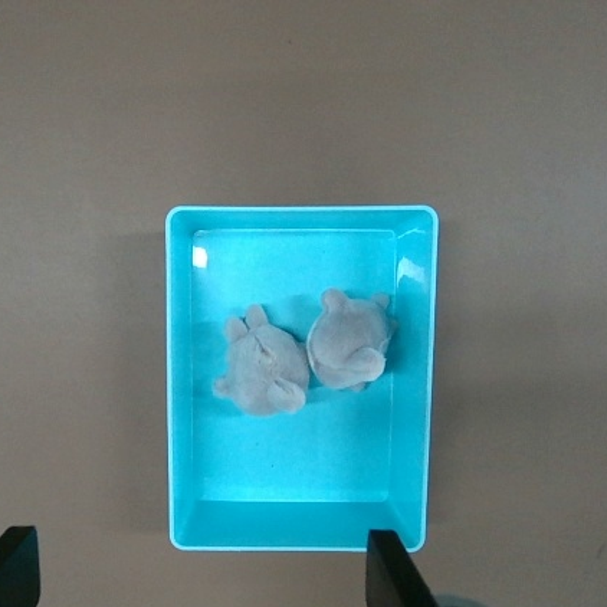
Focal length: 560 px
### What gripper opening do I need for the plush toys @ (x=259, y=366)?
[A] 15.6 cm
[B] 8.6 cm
B

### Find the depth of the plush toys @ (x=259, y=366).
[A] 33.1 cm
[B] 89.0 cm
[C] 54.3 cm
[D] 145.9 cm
C

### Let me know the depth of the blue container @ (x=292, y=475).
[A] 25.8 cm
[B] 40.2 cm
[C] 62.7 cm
C

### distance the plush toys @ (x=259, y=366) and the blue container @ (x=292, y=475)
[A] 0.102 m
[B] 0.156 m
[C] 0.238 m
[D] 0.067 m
B

